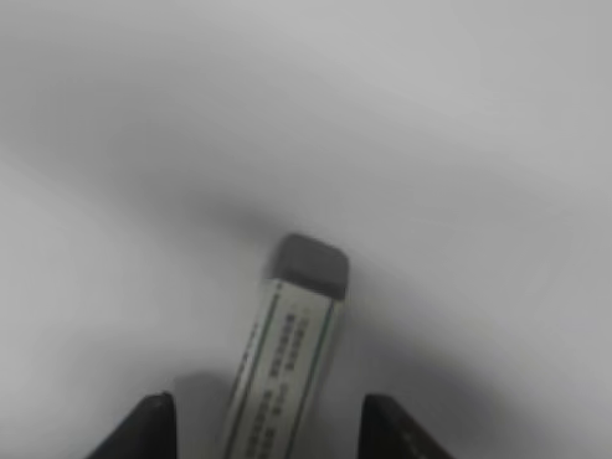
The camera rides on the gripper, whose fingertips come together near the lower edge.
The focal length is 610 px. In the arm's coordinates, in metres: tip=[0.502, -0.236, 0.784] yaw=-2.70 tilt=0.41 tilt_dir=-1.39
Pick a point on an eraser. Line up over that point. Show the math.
Eraser: at (277, 395)
Going straight down, the gripper lands at: (264, 433)
Gap right in the image ≈ 0.003 m
Gap up in the image ≈ 0.008 m
Image right, in the arm's axes = (cos(yaw), sin(yaw)) = (cos(-2.70), sin(-2.70)) = (-0.904, -0.427)
Image up, in the arm's axes = (-sin(yaw), cos(yaw)) = (0.427, -0.904)
Move = gap right × image right + gap up × image up = 0.003 × (-0.904, -0.427) + 0.008 × (0.427, -0.904) = (0.001, -0.009) m
Goal = tip + move = (0.502, -0.236) + (0.001, -0.009) = (0.503, -0.245) m
Distance to move = √(0.001² + (-0.009)²) = 0.009 m
Lined up already (within 0.02 m)? 0.009 < 0.02, so yes
